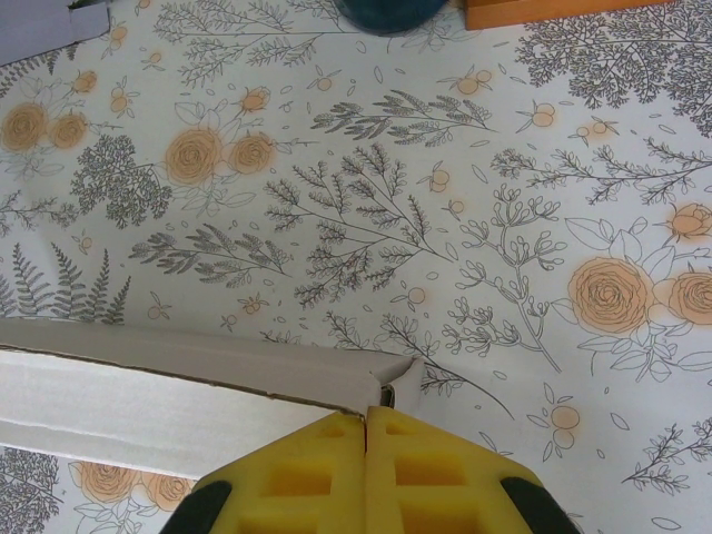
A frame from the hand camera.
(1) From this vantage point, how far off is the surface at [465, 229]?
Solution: 9.5in.
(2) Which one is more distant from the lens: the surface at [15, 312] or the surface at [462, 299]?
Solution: The surface at [15, 312].
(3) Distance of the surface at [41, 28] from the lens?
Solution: 13.1in.
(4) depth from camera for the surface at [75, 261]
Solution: 11.2in.
